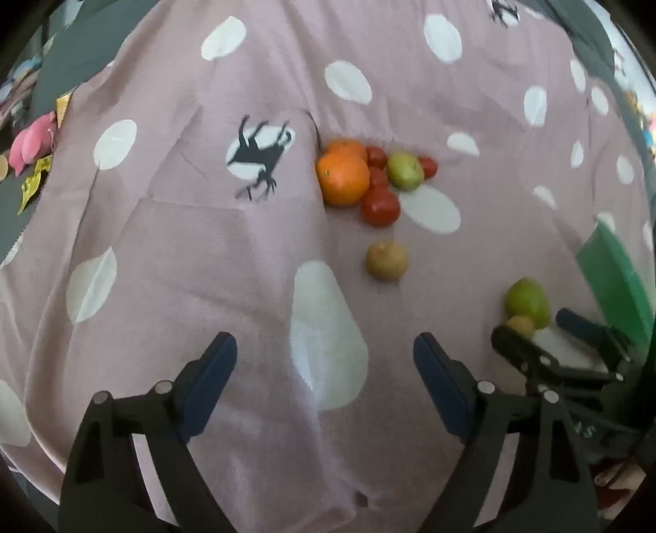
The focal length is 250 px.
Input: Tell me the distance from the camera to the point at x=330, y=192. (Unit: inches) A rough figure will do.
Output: 7 in
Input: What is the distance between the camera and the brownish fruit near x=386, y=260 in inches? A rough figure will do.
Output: 6 in
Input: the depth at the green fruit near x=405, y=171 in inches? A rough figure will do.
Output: 9 in
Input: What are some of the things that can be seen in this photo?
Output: Fruit, spotted cloth, gripper jaws, pink toy, green block
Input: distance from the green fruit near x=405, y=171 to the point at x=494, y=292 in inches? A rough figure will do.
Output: 5 in
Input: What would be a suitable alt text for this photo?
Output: Small colourful fruits lie on a pink cloth with white spots, with dark gripper jaws in the foreground.
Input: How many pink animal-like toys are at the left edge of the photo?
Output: There is one pink toy at the left edge.
